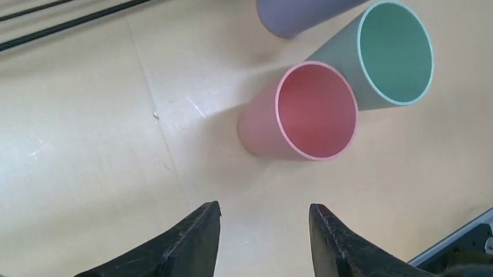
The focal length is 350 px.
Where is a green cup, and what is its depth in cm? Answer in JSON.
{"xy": [383, 54], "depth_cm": 32.8}
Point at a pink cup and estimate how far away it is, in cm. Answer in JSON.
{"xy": [302, 118], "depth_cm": 32.8}
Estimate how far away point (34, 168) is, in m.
0.263
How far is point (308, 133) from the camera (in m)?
0.325
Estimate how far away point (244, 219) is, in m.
0.346
